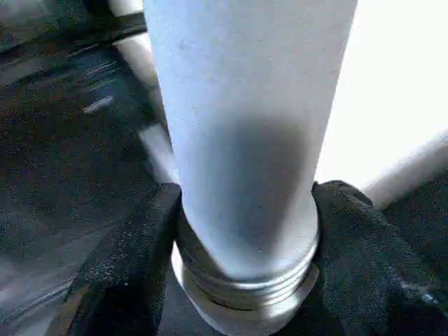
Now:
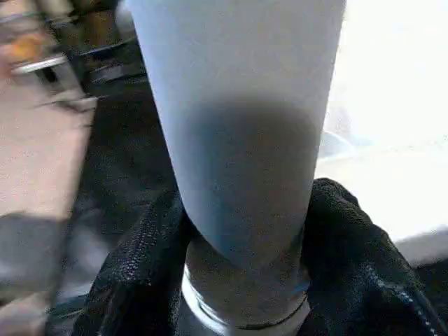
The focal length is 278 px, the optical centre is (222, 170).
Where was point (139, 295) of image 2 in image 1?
on the gripper
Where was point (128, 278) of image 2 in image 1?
on the gripper
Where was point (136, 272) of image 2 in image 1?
on the gripper
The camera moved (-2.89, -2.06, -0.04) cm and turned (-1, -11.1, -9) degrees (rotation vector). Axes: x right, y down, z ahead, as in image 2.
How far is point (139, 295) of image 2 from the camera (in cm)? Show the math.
In image 1: it moves with the camera, so can't triangulate
Estimated depth ≈ 6.3 cm
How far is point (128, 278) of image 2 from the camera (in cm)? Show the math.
In image 1: it moves with the camera, so can't triangulate
Estimated depth ≈ 6.4 cm
